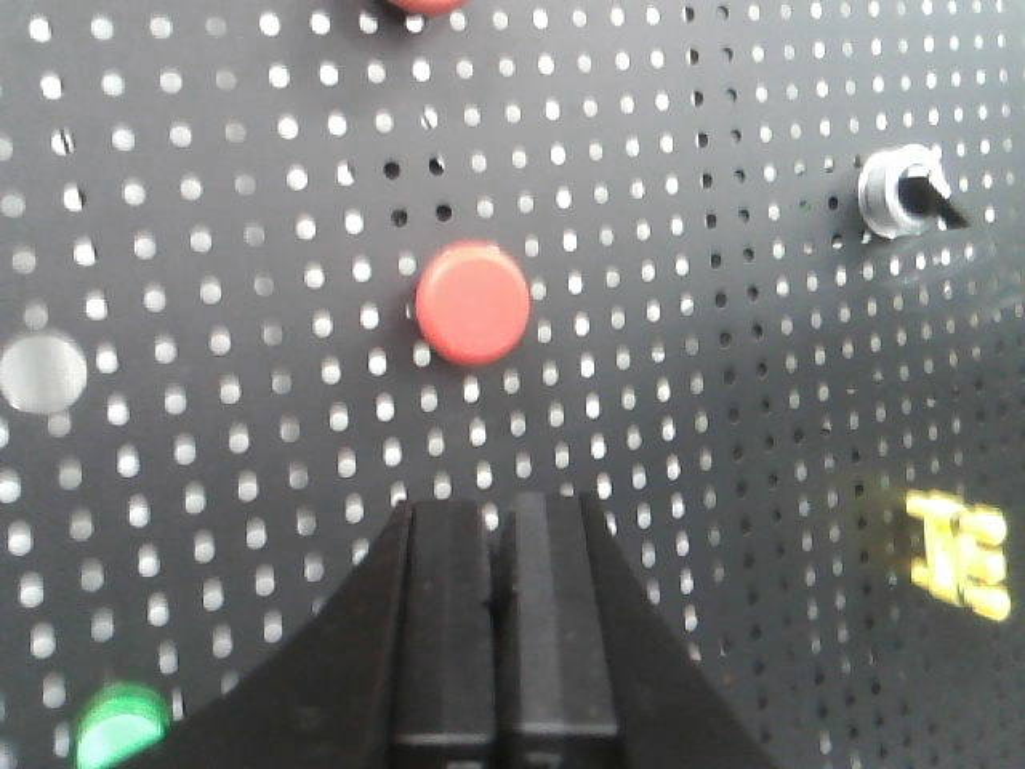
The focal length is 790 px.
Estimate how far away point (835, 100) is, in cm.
33.5
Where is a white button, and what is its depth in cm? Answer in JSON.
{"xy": [40, 374], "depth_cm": 22.9}
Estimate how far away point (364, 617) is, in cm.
7.9
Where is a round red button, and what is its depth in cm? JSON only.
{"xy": [473, 303], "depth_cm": 25.6}
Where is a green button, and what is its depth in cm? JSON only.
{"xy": [120, 723], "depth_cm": 23.2}
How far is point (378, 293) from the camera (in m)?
0.264
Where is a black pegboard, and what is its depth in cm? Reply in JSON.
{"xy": [721, 417], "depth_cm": 32.3}
